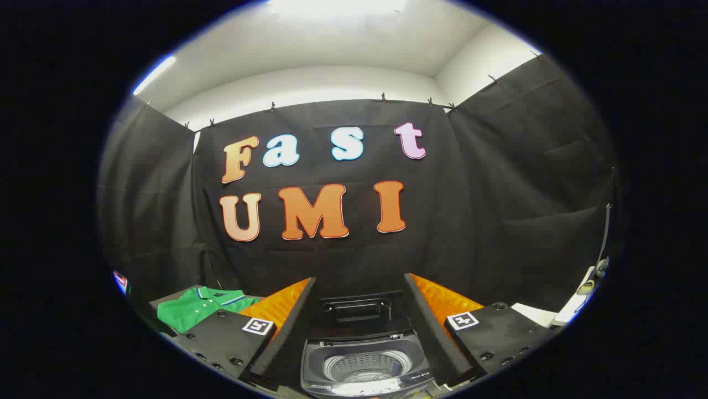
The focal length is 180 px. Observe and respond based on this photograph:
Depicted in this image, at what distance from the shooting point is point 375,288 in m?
0.98

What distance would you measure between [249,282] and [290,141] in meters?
1.13

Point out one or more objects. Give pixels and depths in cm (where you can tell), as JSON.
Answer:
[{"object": "striped collar", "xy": [232, 297], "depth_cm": 41.2}, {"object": "small grey top-loading washing machine", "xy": [365, 369]}]

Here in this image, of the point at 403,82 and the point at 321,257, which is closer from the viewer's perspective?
the point at 321,257

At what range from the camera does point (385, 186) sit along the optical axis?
1019mm

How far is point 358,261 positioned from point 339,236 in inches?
7.71

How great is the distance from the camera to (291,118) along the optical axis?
107.0cm

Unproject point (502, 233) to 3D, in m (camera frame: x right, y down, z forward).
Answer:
(0.807, 0.170, 0.776)

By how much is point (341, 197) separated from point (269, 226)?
482 mm

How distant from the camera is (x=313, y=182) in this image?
1.01 meters

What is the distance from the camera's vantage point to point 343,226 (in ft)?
3.26

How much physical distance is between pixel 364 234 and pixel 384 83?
1.46 meters

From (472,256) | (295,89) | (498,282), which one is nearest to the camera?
(498,282)

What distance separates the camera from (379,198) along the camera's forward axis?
1.01 m

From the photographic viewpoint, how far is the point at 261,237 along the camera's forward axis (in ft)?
3.23

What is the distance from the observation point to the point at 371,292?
97.5cm

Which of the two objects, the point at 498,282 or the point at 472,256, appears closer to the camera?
the point at 498,282

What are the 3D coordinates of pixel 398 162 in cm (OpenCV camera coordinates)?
(23.5, -30.6, 104.1)
